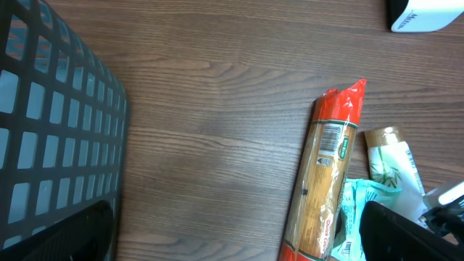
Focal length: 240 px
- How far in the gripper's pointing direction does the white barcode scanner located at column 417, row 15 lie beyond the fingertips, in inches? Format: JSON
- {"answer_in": 13}
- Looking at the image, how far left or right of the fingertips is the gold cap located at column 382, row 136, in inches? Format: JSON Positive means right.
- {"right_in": 9}
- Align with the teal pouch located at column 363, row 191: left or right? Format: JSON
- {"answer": "right"}
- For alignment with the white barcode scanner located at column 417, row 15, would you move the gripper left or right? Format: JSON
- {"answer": "right"}
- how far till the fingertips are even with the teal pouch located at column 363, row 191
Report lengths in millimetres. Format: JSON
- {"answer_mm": 192}
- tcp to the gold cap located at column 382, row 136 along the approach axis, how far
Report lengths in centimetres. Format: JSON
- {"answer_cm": 23}
